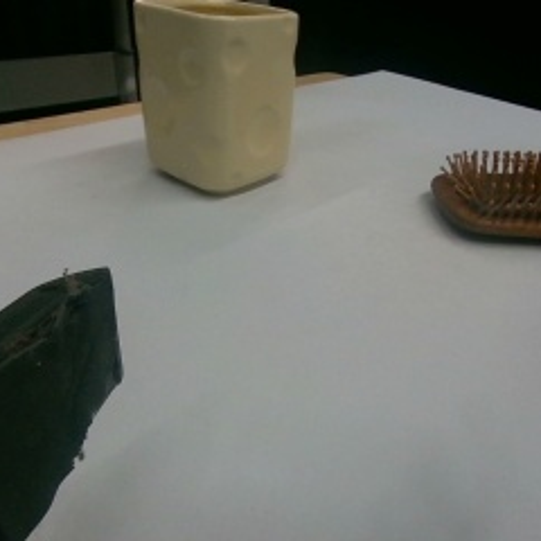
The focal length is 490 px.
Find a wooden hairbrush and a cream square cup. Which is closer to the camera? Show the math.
Wooden hairbrush: pixel (537, 197), depth ≈ 31.0 cm
Cream square cup: pixel (215, 43), depth ≈ 27.0 cm
Depths: 27.0 < 31.0
Closer to the camera: cream square cup
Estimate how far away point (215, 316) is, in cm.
22.3
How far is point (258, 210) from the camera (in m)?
0.316
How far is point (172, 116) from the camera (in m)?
0.308
